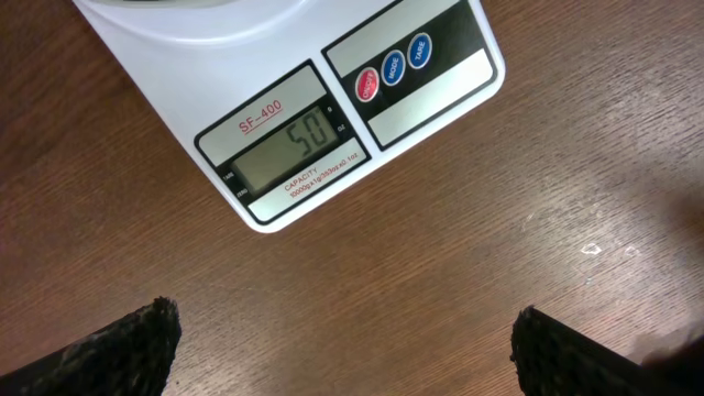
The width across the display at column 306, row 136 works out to 1.9 cm.
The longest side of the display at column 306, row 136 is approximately 5.1 cm.
